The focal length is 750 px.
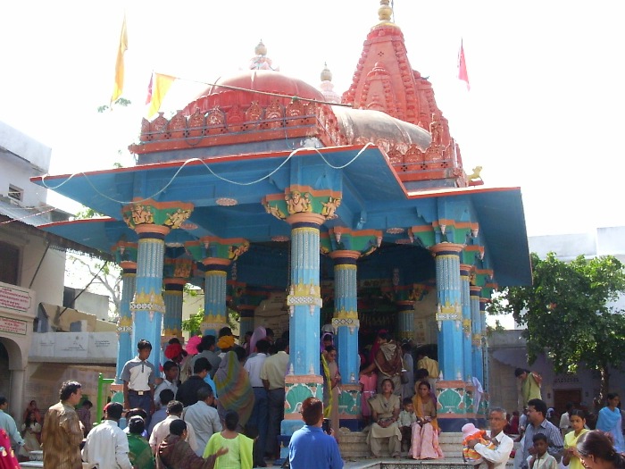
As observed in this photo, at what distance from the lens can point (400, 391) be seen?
12.0m

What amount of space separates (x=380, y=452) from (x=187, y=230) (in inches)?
198

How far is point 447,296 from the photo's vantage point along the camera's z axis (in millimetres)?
12648

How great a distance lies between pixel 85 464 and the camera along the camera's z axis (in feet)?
21.6

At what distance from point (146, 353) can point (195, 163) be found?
269cm

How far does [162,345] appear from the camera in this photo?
14.5m

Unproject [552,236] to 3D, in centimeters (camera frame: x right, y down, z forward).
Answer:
(960, 7, 2992)

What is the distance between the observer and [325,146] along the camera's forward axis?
10750mm

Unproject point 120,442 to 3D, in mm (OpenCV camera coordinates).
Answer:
(-1661, 1796, 6453)

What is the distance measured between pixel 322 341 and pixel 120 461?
5.54 metres

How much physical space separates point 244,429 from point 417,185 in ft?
18.4

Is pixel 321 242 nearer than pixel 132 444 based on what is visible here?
No

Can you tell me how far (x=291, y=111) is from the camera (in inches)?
420

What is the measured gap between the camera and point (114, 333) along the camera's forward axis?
2092 cm

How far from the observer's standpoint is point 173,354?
1168 cm

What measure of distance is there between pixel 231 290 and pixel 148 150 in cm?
661

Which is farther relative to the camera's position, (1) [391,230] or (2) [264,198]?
(1) [391,230]

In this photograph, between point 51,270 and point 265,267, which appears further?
point 51,270

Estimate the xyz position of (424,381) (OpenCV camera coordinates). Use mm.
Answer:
(1737, 2283, 11586)

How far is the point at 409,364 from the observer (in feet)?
41.5

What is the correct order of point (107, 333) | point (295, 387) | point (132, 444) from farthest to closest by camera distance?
point (107, 333)
point (295, 387)
point (132, 444)

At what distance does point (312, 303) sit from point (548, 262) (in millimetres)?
13667

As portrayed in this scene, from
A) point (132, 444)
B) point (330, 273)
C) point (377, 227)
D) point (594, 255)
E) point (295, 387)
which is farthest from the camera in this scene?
point (594, 255)
